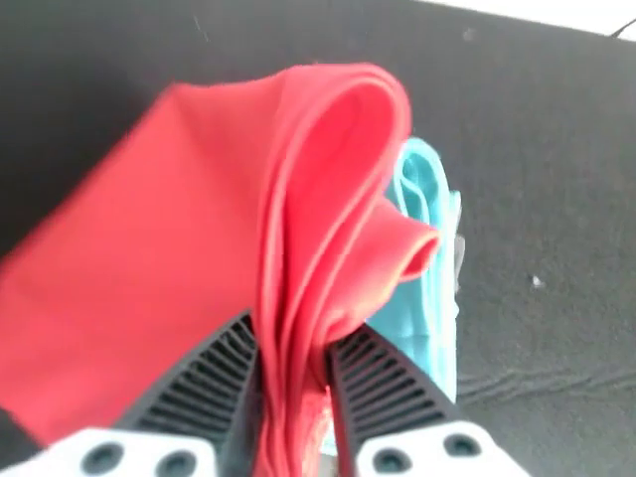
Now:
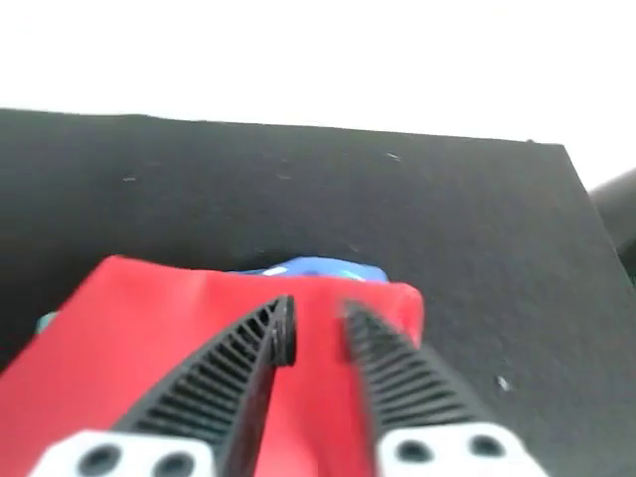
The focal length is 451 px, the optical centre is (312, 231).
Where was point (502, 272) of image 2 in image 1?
[557, 180]
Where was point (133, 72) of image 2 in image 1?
out of view
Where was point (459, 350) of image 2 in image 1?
[500, 245]
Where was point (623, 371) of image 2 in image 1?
out of view
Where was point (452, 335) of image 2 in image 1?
[496, 231]
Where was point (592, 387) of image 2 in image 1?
[619, 297]
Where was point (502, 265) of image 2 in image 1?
[558, 173]
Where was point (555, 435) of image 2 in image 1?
[574, 332]
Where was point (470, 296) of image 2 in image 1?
[521, 198]
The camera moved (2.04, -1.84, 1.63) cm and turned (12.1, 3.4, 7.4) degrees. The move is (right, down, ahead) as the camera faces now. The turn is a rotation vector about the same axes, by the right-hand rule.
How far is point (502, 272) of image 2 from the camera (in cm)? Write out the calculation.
Same point in image 1: (557, 180)
Lens distortion: small
Without the rotation = (557, 180) rotated by (-12.1, -3.4, -7.4) degrees = (519, 247)
Parallax in y = 247 - 272 = -25 px
Pixels from centre = 247 - 231 = 16 px
Depth = (focal length × move down - pixels from centre × move ahead) / parallax = (451 × (-1.84) - 16 × 1.63) / (-25) = (-829.84 - 26.08) / (-25) = -855.92 / (-25) = 34.2 cm
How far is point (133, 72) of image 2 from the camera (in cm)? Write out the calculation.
Same point in image 1: out of view, so can't triangulate
Depth ≈ 35.8 cm
